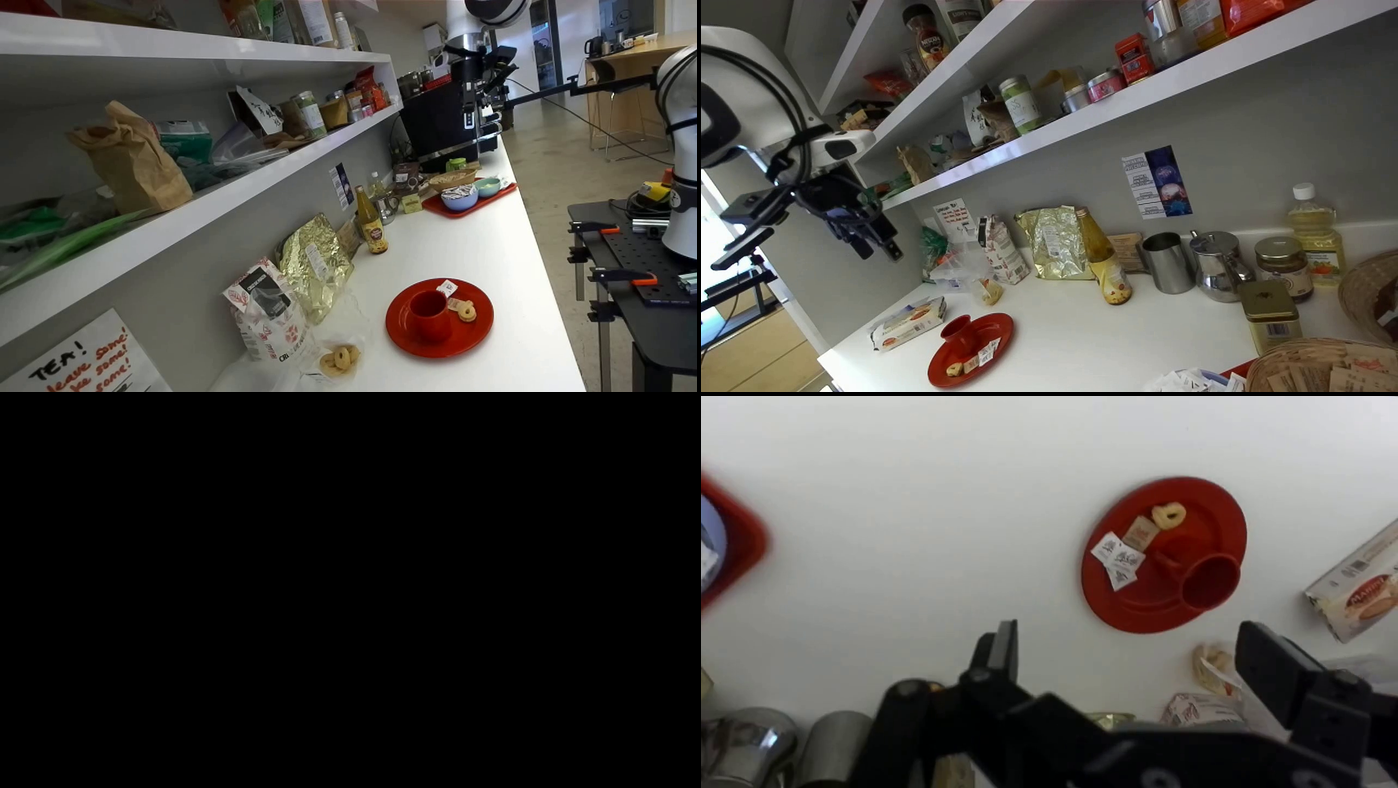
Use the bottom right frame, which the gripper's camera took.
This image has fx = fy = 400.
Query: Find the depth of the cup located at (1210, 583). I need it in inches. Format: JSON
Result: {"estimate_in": 23.8}
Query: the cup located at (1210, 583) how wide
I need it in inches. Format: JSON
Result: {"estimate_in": 3.0}
